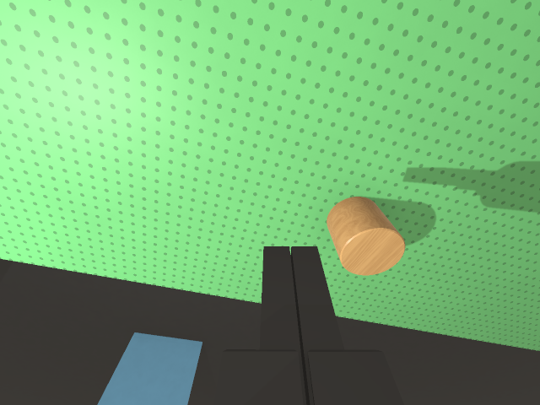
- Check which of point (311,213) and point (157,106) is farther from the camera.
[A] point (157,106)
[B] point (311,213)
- B
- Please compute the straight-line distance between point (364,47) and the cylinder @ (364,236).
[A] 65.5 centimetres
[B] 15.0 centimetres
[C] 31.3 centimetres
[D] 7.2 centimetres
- B
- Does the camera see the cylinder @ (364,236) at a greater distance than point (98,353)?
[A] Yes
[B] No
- B
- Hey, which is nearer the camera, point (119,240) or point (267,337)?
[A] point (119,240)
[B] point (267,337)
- B
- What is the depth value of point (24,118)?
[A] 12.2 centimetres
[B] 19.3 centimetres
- B
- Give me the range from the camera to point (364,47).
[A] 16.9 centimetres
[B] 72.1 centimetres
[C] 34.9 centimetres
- A
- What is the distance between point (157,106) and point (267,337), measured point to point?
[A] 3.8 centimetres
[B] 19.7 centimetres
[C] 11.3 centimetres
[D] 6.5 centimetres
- B
